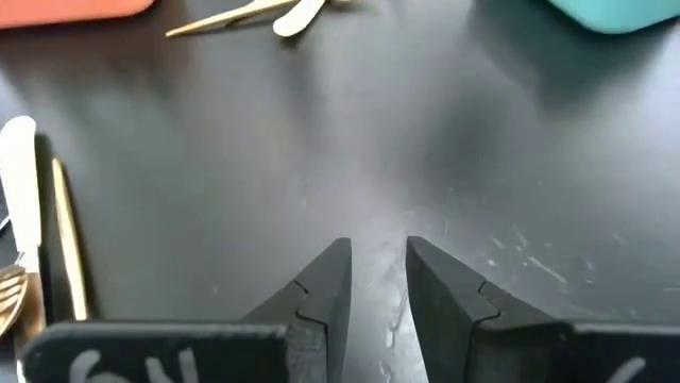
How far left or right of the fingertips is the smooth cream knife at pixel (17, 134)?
Left 252 millimeters
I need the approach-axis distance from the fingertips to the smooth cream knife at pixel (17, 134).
153 millimeters
